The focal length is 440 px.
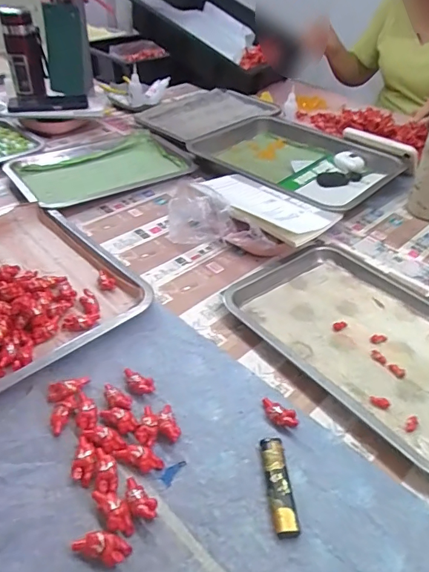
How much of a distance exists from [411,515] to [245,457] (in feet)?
0.466

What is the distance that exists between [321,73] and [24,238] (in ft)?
2.952

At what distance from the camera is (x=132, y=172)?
837 mm

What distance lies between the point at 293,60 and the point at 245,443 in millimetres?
1115

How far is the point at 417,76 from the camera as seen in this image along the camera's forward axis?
1.077 meters

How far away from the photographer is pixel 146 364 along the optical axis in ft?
1.572

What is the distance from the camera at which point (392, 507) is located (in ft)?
1.234

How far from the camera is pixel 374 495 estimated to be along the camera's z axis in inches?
15.11

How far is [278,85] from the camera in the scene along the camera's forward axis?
3.891 ft

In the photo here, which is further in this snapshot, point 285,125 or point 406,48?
point 406,48

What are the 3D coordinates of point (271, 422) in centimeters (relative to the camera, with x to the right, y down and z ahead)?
(5.4, 12.9, 42.5)

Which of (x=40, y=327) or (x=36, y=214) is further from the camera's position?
(x=36, y=214)

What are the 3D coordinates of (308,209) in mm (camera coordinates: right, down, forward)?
(142, -116, 664)

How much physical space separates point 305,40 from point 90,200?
79.0 cm

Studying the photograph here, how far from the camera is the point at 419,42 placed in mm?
1056

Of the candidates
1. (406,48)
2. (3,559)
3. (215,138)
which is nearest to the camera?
(3,559)

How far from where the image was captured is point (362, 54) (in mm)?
1201

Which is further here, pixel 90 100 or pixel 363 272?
pixel 90 100

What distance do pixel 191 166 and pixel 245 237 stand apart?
11.55 inches

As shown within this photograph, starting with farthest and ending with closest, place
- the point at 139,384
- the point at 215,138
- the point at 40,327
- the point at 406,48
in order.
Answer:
the point at 406,48, the point at 215,138, the point at 40,327, the point at 139,384

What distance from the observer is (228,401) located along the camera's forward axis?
1.473ft

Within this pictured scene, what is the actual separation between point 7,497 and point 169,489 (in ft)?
0.435

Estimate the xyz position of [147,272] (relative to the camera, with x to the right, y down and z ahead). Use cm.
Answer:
(-9.2, -1.9, 60.5)
